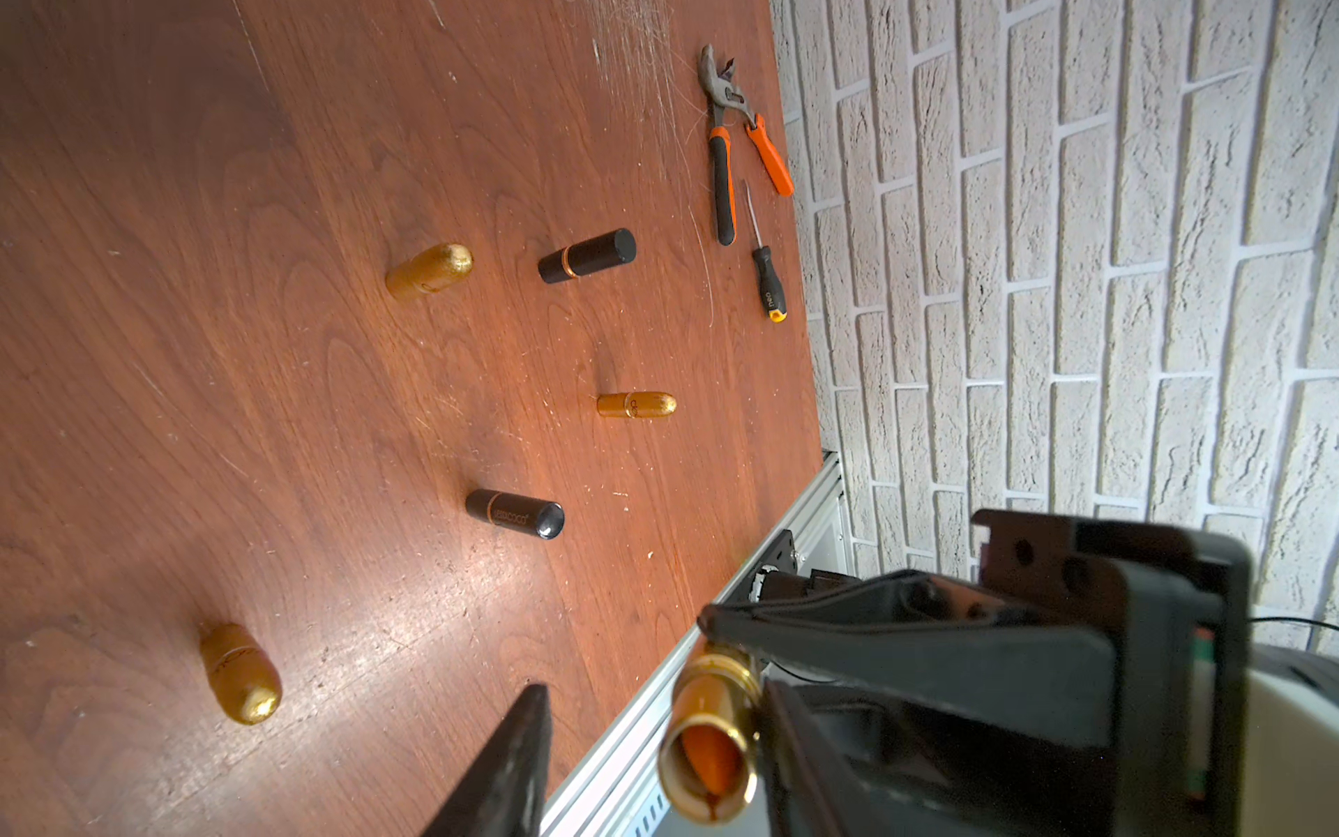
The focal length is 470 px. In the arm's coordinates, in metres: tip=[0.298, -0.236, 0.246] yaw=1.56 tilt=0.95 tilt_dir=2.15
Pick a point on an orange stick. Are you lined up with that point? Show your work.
Orange stick: at (708, 757)
Spot straight below the gripper: (660, 696)
Gap right in the picture ≈ 0.002 m
Gap up in the picture ≈ -0.009 m
Picture right, in the arm's axes = (cos(yaw), sin(yaw)) = (cos(1.56), sin(1.56)) = (0.011, 1.000)
Picture up, in the arm's axes = (-sin(yaw), cos(yaw)) = (-1.000, 0.011)
Move = gap right × picture right + gap up × picture up = 0.002 × (0.011, 1.000) + (-0.009) × (-1.000, 0.011) = (0.009, 0.002) m
New position = tip + move = (0.298, -0.236) + (0.009, 0.002) = (0.307, -0.234) m
Distance to move = √(0.009² + 0.002²) = 0.009 m
Lined up (within 0.02 m)? 0.009 < 0.02, so yes
